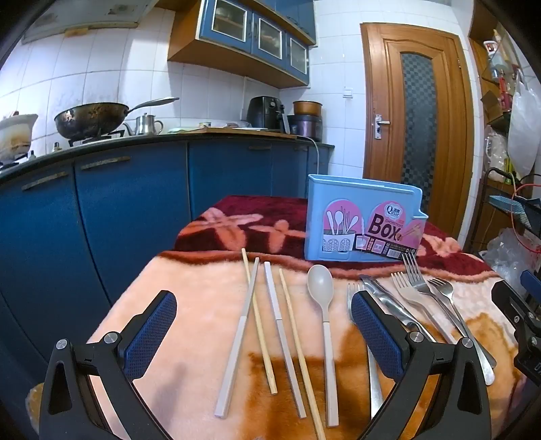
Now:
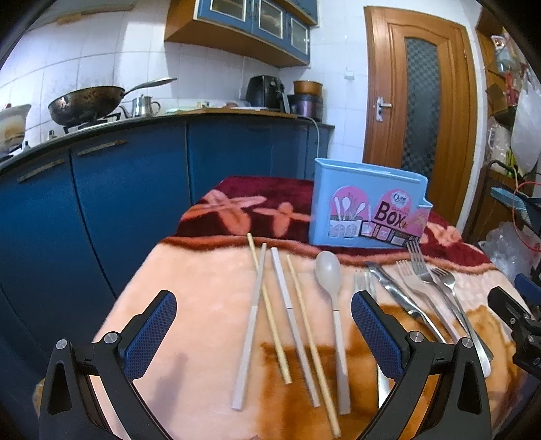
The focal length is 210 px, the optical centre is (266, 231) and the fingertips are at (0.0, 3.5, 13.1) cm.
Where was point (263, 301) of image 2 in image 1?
[252, 313]
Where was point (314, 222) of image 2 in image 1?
[308, 238]
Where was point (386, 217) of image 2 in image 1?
[380, 229]
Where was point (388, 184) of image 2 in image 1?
[381, 196]
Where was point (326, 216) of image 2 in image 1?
[320, 231]
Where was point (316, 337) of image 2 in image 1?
[306, 349]
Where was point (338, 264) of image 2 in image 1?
[331, 277]
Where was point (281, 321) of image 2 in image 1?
[270, 332]
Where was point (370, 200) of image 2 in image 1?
[363, 213]
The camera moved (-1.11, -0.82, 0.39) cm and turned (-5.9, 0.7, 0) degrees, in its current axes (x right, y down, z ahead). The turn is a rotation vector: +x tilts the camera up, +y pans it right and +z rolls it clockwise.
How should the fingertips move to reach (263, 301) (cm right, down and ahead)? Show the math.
Match in image 1: (252, 313)
Lens distortion: small
With the camera's turn undone = (252, 313) rotated by (5.9, -0.7, 0) degrees = (250, 289)
Shift in x = 250 - 263 = -13 px
Pixels from centre = 250 - 266 = -16 px
Depth = (focal length × move right - pixels from centre × move ahead) / shift = (210 × (-1.11) - (-16) × 0.39) / (-13) = (-233.1 - (-6.24)) / (-13) = -226.86 / (-13) = 17.5 cm
Right of the camera ≈ -0.3 cm
Down from the camera ≈ 6.1 cm
From the fingertips = (right, down, depth) - fingertips = (-0.3, 6.1, 17.5) - (0.0, 3.5, 13.1) = (-0.3, 2.6, 4.4) cm
Is that point where the fingertips would close? no
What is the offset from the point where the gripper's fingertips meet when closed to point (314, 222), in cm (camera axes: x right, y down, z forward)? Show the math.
Match in image 1: (308, 238)
Lens distortion: small
With the camera's turn undone = (308, 238) rotated by (5.9, -0.7, 0) degrees = (305, 216)
Shift in x = 305 - 314 = -9 px, too small to triangulate
Depth by eye ≈ 27.9 cm
Right of the camera = (x - centre x) × depth / focal length = (314 - 266) × 27.9 / 210 = 6.4 cm
Down from the camera = (y - centre y) × depth / focal length = (222 - 231) × 27.9 / 210 = -1.2 cm
From the fingertips = (right, down, depth) - fingertips = (6.4, -1.2, 27.9) - (0.0, 3.5, 13.1) = (6.4, -4.7, 14.8) cm
Is that point where the fingertips would close? no
